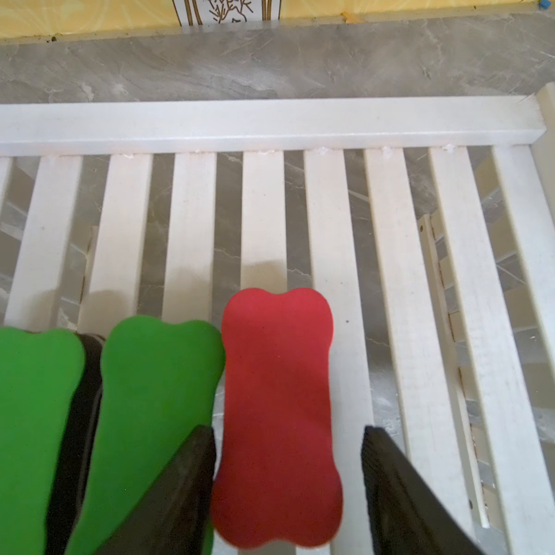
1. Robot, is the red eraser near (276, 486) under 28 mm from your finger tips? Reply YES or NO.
YES
